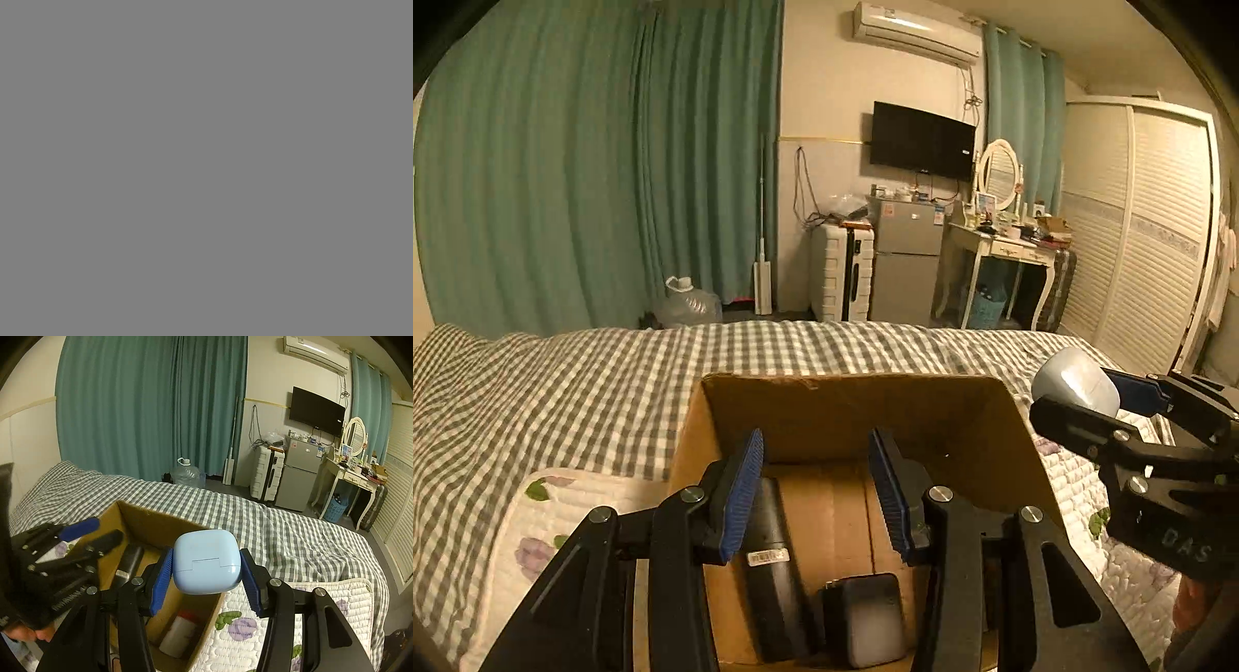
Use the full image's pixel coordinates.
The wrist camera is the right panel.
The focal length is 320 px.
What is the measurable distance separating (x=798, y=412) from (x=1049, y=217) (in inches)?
97.66

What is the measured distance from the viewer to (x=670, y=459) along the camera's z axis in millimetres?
256

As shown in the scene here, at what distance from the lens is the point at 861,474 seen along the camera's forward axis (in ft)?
0.866

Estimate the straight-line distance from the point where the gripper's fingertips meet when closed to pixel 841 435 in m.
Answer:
0.118

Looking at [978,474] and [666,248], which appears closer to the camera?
[978,474]

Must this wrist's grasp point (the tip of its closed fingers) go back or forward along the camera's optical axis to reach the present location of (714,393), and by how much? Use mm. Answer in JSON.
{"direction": "forward", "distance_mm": 72}

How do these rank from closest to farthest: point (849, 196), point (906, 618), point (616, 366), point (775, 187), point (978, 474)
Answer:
point (906, 618)
point (978, 474)
point (616, 366)
point (849, 196)
point (775, 187)

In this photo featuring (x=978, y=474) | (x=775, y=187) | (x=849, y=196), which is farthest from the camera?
(x=775, y=187)

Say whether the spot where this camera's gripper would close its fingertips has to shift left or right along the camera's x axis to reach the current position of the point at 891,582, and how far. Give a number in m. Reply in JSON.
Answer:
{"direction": "right", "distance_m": 0.050}

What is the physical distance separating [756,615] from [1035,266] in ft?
8.268

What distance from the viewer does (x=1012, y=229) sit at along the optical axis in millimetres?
1688

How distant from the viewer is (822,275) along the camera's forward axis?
68.84 inches

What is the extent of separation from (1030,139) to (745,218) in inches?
88.32

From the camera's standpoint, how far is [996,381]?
213mm

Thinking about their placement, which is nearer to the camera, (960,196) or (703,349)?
(703,349)

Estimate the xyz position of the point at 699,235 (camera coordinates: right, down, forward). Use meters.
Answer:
(-0.768, -0.781, 1.909)

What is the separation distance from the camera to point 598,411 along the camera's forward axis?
0.286m

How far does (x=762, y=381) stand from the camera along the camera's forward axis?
201 millimetres

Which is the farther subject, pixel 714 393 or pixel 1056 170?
pixel 1056 170

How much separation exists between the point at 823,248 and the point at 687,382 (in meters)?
1.443

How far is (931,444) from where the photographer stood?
0.866ft

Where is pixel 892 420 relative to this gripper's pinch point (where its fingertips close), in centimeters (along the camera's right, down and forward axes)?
(6.0, 1.6, 10.6)

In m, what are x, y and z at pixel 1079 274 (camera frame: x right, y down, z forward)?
(1.960, -0.585, 1.690)

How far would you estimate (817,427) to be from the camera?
23.4cm

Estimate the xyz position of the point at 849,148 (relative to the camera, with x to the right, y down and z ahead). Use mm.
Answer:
(220, -1287, 1687)

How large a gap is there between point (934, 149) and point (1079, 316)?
5.192 ft

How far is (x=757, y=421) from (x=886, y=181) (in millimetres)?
2020
